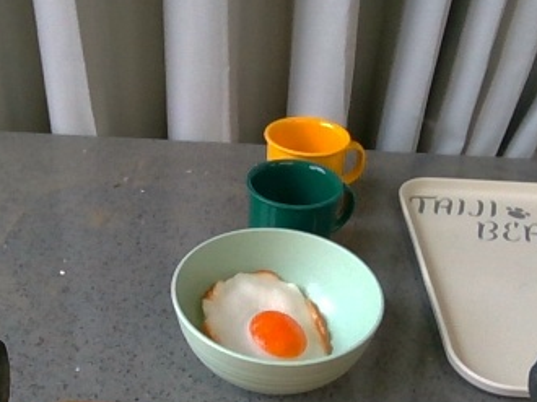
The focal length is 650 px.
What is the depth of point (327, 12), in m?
0.609
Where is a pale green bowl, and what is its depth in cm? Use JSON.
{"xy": [334, 279], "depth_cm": 43.7}
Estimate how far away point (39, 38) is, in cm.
65.3
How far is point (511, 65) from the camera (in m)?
0.624
